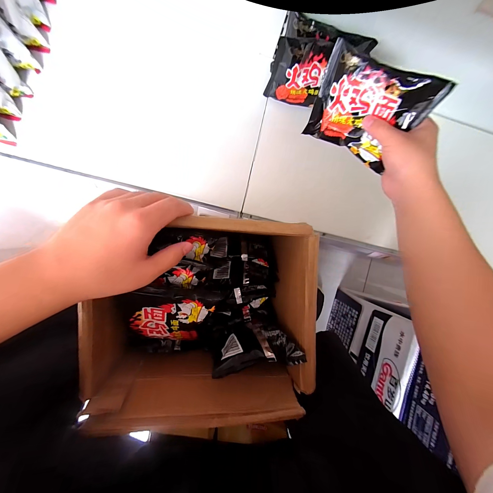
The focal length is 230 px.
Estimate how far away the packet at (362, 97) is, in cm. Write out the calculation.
Endpoints: (335, 43), (453, 88)
True size ≈ 18.8 cm
Size in the image = √((453 − 335)² + (88 − 43)²) = 126 px
Distance from the camera = focal length × true size / size in the image = 230 × 18.8 / 126 = 34.3 cm
